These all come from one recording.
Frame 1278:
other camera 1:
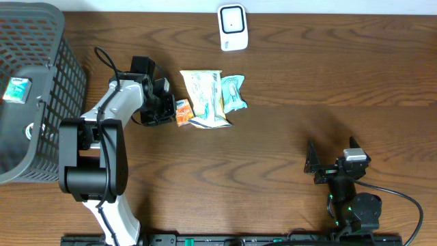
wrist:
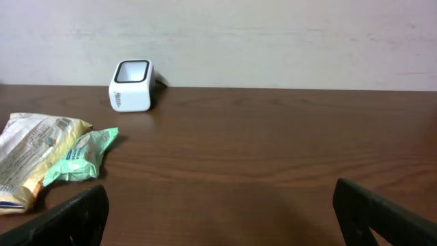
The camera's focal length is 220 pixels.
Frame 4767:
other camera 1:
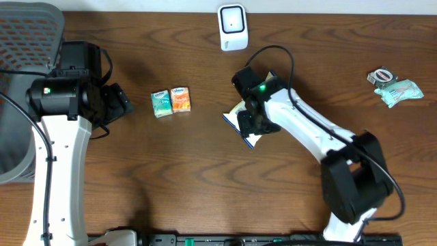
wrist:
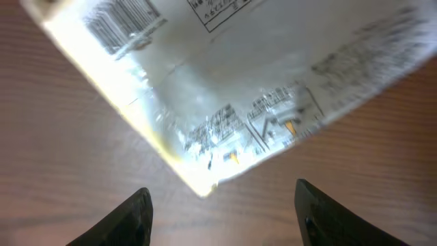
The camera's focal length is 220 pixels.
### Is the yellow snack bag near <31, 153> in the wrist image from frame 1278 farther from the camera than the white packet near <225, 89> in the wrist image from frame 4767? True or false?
true

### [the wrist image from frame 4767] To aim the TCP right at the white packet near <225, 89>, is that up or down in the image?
up

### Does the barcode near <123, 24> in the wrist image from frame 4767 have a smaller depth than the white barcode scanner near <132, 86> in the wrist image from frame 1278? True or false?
true

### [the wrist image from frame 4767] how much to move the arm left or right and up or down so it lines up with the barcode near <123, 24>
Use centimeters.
3.4 centimetres to the left and 7.0 centimetres up

